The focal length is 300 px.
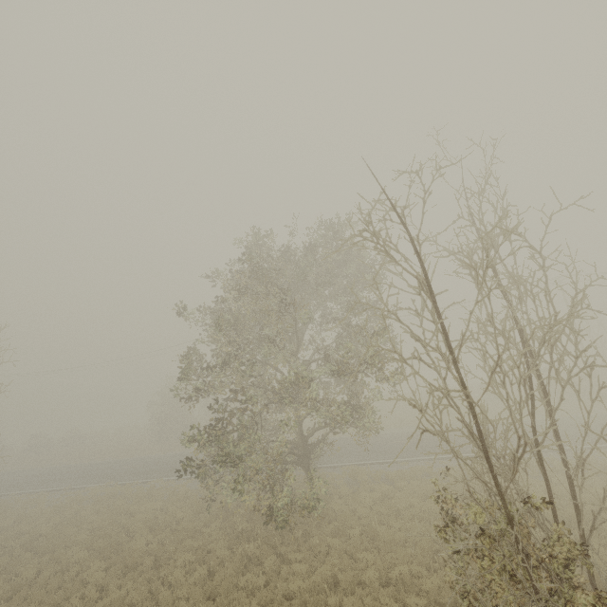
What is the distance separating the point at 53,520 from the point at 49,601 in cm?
873

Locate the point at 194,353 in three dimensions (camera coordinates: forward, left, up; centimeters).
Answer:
(1402, 502, -230)

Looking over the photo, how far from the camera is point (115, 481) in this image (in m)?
23.4

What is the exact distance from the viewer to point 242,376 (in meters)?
12.0

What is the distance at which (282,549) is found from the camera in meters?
11.5

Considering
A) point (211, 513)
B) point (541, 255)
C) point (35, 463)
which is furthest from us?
point (35, 463)

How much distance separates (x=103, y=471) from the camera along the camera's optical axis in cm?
2625

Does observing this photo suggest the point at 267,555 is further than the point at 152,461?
No

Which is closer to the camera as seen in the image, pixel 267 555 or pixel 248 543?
pixel 267 555

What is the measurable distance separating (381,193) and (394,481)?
16.3 metres

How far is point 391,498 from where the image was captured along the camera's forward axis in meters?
15.1

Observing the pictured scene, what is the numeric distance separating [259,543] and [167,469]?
52.2 feet

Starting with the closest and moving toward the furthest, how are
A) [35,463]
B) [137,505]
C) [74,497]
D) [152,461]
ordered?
[137,505]
[74,497]
[152,461]
[35,463]

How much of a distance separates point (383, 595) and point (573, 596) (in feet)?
20.4

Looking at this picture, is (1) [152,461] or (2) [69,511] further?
(1) [152,461]

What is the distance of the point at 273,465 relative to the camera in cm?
1452

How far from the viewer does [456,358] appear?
4.71 m

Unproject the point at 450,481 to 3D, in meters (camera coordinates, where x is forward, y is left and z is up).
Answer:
(15.09, -7.33, -8.84)

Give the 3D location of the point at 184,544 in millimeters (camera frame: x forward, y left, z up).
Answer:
(13172, 5166, -10476)
